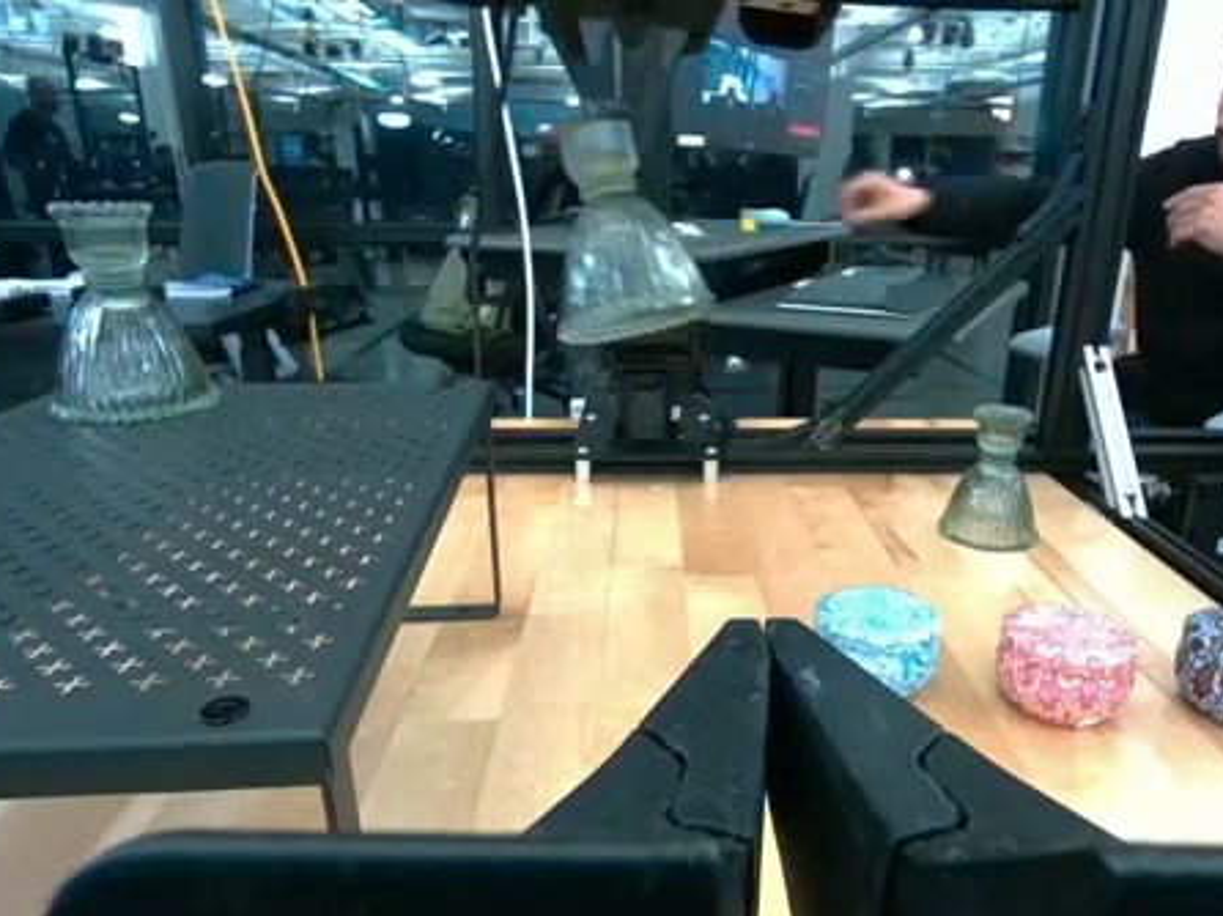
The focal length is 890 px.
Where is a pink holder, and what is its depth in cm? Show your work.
Location: (1065, 656)
Edges: (1056, 725), (1075, 608)
Span in pixels = sqrt((1075 - 1056)^2 + (725 - 608)^2) = 119 px
True span: about 5.9 cm
Depth = focal length * true span / span in pixels = 890 * 5.9 / 119 = 44.1 cm
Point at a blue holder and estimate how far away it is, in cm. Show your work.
Location: (876, 621)
Edges: (838, 593), (935, 664)
Span in pixels = sqrt((935 - 838)^2 + (664 - 593)^2) = 120 px
True span: about 6.0 cm
Depth = focal length * true span / span in pixels = 890 * 6.0 / 120 = 44.5 cm
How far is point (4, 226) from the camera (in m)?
3.111
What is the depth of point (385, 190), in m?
3.245
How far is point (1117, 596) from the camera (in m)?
0.553
